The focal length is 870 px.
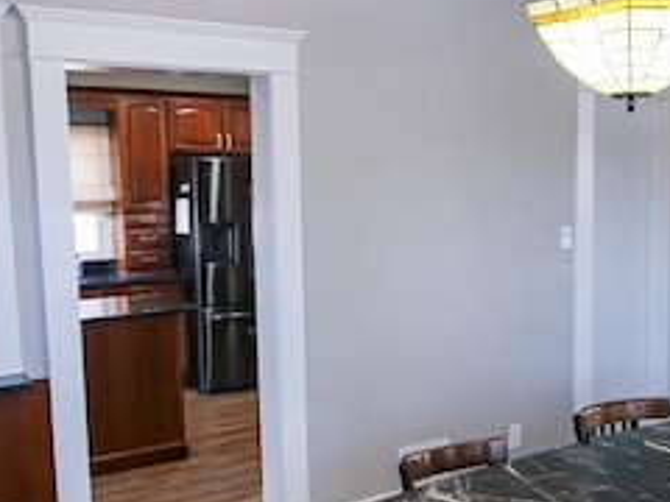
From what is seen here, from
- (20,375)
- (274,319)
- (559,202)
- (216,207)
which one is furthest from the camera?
(216,207)

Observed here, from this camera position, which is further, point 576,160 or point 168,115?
point 168,115

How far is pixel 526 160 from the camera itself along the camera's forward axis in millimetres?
4288

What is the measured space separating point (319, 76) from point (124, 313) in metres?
1.89

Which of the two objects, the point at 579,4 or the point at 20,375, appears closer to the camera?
the point at 579,4

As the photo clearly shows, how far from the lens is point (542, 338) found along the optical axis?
4392 millimetres

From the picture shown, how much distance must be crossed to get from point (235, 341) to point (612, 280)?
3.12m

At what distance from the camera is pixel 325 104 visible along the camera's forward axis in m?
3.69

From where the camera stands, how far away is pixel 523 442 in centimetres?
437

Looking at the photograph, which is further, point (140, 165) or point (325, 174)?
point (140, 165)

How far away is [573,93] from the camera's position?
438cm

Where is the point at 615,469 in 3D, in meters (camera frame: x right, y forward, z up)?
(0.84, 2.50, -0.65)

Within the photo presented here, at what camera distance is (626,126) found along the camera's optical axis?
469 cm

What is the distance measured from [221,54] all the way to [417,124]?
98cm

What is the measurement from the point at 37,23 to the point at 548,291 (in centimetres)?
268

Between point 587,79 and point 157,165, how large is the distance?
5222 millimetres

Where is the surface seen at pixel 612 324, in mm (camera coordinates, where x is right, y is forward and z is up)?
(1543, 4701, -414)

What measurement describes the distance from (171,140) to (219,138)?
1.29 feet

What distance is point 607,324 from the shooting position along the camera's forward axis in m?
4.68

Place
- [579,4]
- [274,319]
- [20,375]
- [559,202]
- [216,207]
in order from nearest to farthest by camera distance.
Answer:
[579,4] < [20,375] < [274,319] < [559,202] < [216,207]

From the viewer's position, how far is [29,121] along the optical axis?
10.1 feet

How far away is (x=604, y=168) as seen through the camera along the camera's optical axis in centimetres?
461

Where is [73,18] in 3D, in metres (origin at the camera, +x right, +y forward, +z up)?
(-0.90, 3.12, 0.80)
